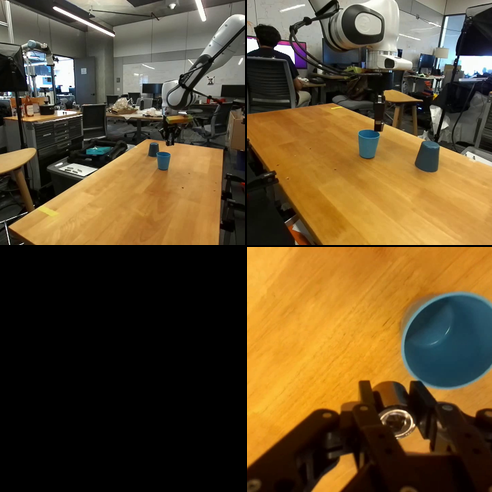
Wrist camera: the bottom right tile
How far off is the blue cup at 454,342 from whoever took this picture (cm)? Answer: The depth of the blue cup at 454,342 is 26.7 centimeters.
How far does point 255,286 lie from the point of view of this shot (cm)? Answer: Along the camera's viewing axis, point 255,286 is 26.2 centimeters out.
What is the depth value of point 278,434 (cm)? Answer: Along the camera's viewing axis, point 278,434 is 33.8 centimeters out.
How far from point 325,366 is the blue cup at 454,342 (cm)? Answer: Between the blue cup at 454,342 and point 325,366, the distance is 14.7 centimeters.
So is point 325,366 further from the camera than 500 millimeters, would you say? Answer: nope
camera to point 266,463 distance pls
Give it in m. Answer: Along the camera's viewing axis, point 266,463 is 0.085 meters out.
